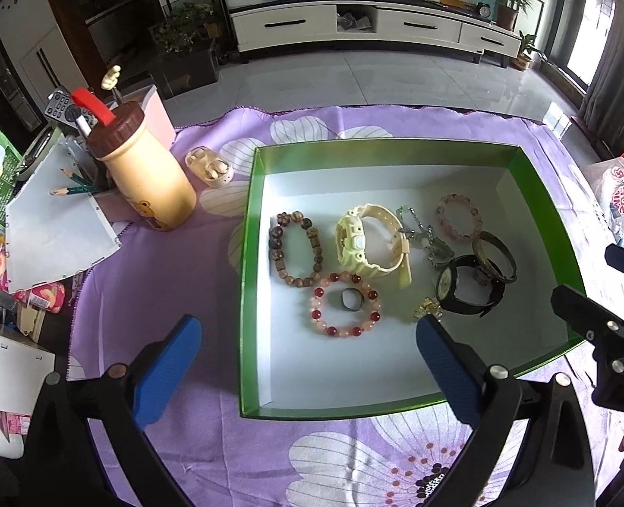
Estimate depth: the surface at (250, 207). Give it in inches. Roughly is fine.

7 in

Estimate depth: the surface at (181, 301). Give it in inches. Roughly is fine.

9 in

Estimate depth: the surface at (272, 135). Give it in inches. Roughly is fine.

13 in

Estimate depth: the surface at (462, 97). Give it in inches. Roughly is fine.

42 in

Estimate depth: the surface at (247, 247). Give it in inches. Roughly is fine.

7 in

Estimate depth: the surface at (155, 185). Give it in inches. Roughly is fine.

9 in

